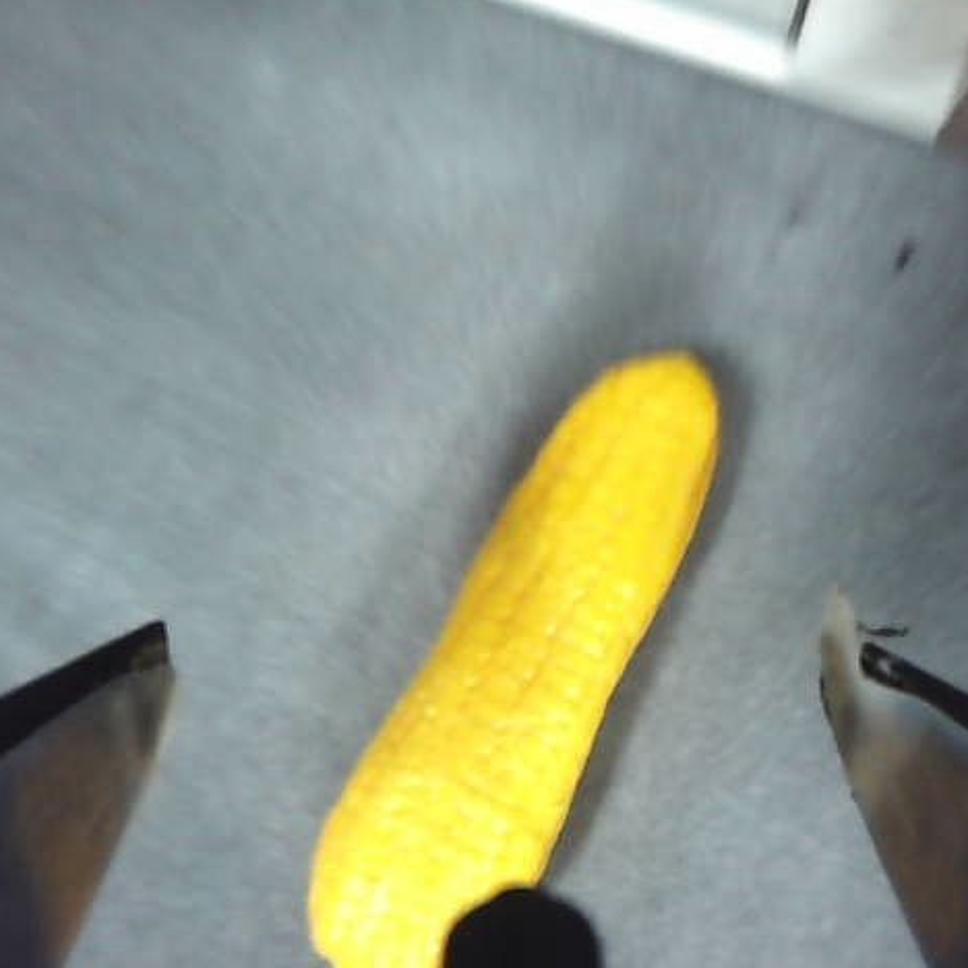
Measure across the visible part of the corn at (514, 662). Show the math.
Actual size ~ 3.4 cm
Endpoints: (446, 624), (603, 713)
Size in pixels = sqrt((603 - 446)**2 + (713 - 624)**2) = 180 px
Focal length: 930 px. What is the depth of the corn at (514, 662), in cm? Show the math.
Depth = focal length * actual size / size in pixels = 930 * 3.4 / 180 = 17.6 cm
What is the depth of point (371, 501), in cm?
20.6
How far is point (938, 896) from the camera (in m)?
0.105
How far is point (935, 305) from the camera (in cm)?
19.4
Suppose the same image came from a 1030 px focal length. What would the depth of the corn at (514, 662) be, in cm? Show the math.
Depth = focal length * actual size / size in pixels = 1030 * 3.4 / 180 = 19.5 cm
